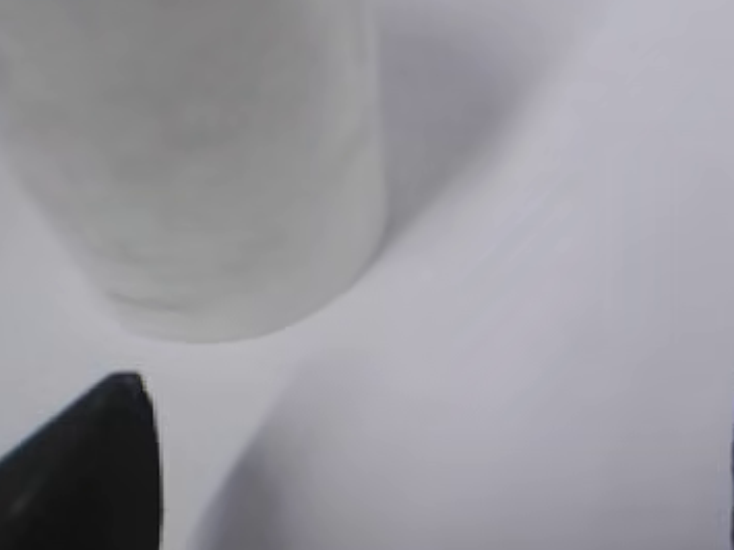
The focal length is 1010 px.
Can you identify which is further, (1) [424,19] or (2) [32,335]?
(1) [424,19]

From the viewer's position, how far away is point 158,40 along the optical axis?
113mm

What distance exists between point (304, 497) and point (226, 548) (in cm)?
1.2

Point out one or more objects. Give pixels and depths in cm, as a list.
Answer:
- small white paper cup (164,54): 11.5 cm

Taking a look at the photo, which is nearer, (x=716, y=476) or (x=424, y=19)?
(x=716, y=476)

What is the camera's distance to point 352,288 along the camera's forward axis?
0.17 metres

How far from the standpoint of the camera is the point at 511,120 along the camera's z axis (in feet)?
0.64

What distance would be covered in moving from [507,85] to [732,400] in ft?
0.27

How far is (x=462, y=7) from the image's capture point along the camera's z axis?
221mm

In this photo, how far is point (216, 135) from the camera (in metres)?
0.12

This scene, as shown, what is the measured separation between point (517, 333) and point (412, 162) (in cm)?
4.6

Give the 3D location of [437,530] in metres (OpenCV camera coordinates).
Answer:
(0.010, 0.035, 0.140)

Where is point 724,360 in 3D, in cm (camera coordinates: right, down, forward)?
(5.4, 1.3, 15.0)

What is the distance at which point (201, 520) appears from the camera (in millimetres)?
147

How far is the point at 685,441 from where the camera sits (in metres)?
0.14

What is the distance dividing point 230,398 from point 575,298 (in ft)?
0.19

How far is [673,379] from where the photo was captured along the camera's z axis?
14.9 centimetres

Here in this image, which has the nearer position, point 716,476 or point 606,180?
point 716,476
